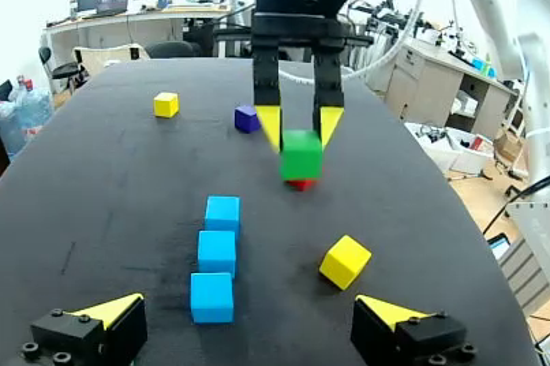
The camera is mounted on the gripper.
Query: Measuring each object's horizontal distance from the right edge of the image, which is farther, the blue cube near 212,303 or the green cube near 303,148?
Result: the blue cube
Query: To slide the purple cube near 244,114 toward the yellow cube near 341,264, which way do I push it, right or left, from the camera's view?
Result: right
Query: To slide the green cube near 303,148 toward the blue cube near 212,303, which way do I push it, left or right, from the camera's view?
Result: left
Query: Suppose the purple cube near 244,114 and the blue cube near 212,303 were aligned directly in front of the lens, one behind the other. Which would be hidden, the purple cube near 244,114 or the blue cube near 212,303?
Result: the purple cube
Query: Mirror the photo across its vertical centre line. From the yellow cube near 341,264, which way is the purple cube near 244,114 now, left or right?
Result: right
